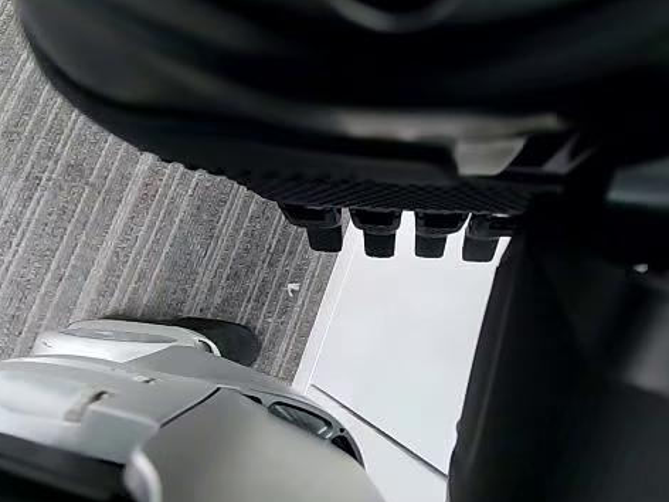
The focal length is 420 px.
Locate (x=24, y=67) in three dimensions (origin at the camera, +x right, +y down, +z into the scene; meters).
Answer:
(-0.371, -0.219, 0.590)

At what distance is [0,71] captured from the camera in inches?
23.00

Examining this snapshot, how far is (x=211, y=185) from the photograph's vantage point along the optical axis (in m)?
0.633

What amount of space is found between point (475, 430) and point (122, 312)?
610 millimetres

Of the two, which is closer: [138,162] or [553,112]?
[553,112]

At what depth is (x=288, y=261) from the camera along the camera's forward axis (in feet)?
2.158

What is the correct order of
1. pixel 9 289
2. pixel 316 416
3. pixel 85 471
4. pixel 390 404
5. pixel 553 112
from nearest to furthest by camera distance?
pixel 553 112, pixel 85 471, pixel 316 416, pixel 390 404, pixel 9 289

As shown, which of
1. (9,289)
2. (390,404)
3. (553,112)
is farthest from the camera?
(9,289)

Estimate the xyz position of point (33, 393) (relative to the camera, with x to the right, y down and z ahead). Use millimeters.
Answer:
(-92, 44, 140)

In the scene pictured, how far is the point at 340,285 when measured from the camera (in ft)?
1.997

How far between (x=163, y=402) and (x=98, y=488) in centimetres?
3.1

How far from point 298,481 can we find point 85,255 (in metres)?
0.603

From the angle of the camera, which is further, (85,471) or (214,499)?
(85,471)

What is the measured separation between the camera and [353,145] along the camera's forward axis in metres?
0.056

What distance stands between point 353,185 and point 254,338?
58.1 cm

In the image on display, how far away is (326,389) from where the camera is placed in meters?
0.502

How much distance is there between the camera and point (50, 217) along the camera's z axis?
0.579 metres

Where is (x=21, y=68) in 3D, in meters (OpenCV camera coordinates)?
(-0.374, -0.217, 0.589)

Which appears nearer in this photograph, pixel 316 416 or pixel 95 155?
pixel 316 416

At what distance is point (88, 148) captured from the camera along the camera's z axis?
0.596m

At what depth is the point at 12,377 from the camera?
5.31 inches

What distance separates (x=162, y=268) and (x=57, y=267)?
0.373 feet

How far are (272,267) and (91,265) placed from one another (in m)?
0.223
